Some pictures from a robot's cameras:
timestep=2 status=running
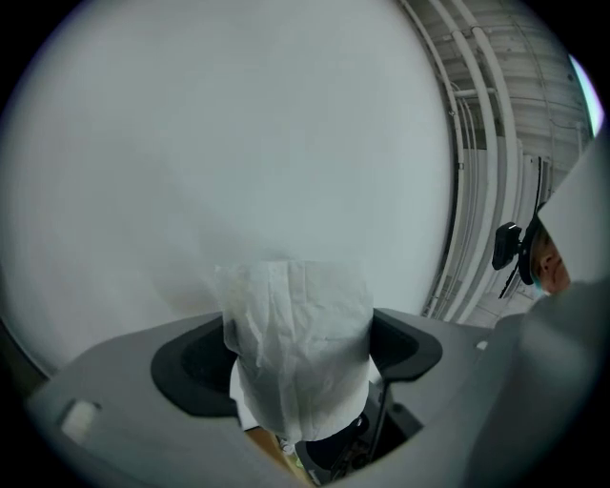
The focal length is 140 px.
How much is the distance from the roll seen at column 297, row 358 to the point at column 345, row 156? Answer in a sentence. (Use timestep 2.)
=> The estimated distance from the point at column 345, row 156 to the roll seen at column 297, row 358 is 29.8 centimeters.
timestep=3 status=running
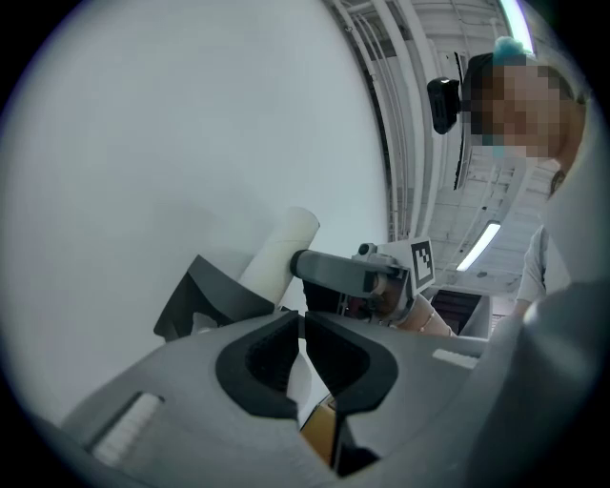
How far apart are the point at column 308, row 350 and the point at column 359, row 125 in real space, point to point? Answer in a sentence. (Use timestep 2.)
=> The actual distance between the point at column 308, row 350 and the point at column 359, row 125 is close to 36.7 centimeters.
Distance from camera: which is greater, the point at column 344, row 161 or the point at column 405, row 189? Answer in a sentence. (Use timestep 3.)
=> Depth comparison of the point at column 344, row 161 and the point at column 405, row 189: the farther is the point at column 405, row 189.
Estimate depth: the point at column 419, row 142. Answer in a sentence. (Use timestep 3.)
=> The point at column 419, row 142 lies at roughly 85.5 centimeters from the camera.
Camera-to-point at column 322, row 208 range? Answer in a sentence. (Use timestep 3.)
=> The distance between the lens and the point at column 322, row 208 is 32.9 centimeters.
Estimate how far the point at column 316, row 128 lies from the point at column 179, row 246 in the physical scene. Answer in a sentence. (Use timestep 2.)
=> The estimated distance from the point at column 316, row 128 to the point at column 179, row 246 is 27.2 centimeters.
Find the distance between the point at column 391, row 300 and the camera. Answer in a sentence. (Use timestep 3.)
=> The photo places the point at column 391, row 300 at a depth of 13.6 centimeters.
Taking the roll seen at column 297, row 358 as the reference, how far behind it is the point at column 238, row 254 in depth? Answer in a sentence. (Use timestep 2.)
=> The front-to-back separation from the roll seen at column 297, row 358 back to the point at column 238, row 254 is 13.8 centimeters.
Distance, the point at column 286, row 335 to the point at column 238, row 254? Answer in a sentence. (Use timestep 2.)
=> Taking depth into account, the point at column 286, row 335 and the point at column 238, row 254 are 16.4 centimeters apart.
